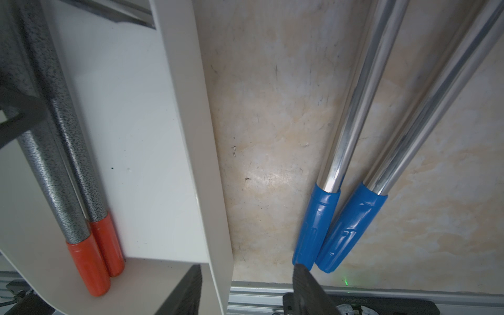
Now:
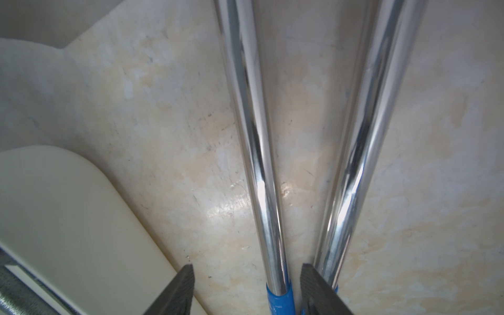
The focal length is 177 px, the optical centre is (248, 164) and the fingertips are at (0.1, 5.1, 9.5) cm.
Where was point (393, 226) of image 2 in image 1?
[453, 144]
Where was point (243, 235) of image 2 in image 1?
[307, 128]
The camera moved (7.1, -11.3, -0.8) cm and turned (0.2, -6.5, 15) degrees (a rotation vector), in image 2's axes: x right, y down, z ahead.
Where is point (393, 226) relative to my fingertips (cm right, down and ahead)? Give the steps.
Same point in image 1: (453, 144)
Lens distortion: small
Without the rotation = (453, 144) rotated by (-0.2, 6.5, -15) degrees = (492, 78)
Shift in y = 78 - 226 = -148 px
Pixels from centre = 78 - 164 = -86 px
Depth = (focal length × move down - pixels from centre × move ahead) / shift = (177 × (-11.3) - (-86) × (-0.8)) / (-148) = (-2000.1 - 68.8) / (-148) = -2068.9 / (-148) = 14.0 cm
Right of the camera ≈ 11.5 cm
Down from the camera ≈ 4.5 cm
From the fingertips = (right, down, depth) - fingertips = (11.5, 4.5, 14.0) - (0.1, 5.1, 9.5) = (11.4, -0.6, 4.5) cm
Between the fingers? no
